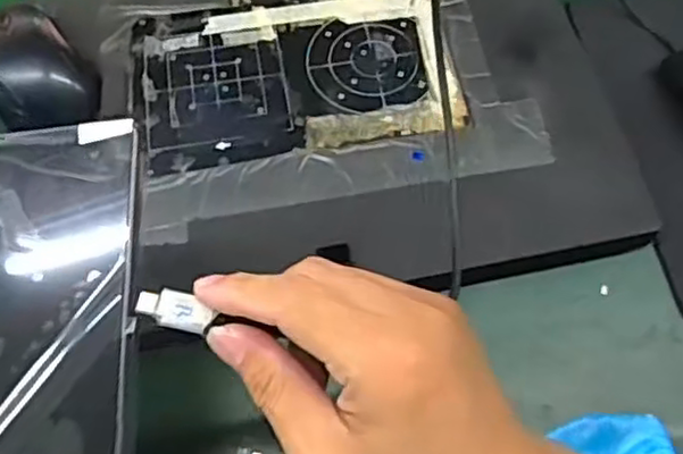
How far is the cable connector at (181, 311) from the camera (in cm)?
28.1
